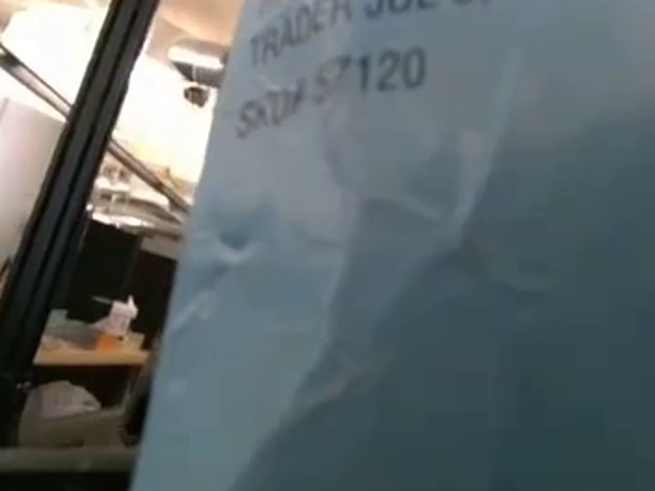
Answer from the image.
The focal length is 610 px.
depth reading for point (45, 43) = 351.9 centimetres
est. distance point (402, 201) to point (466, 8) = 2.3 centimetres
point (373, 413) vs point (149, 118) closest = Point (373, 413)
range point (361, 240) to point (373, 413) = 1.7 centimetres
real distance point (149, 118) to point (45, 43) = 73.5 centimetres
